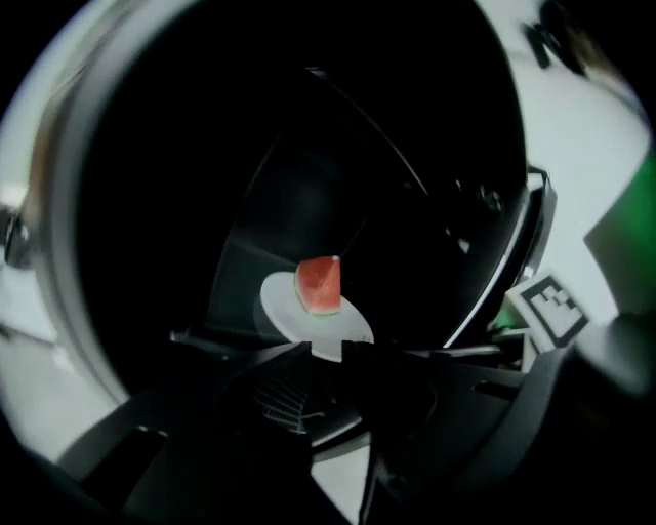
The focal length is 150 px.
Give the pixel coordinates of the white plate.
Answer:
[291, 314]

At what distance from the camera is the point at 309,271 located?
0.648 ft

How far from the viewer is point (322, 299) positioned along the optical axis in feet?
0.586

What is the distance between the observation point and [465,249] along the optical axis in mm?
205

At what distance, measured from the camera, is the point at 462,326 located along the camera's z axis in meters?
0.180

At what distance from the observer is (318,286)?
18.2cm
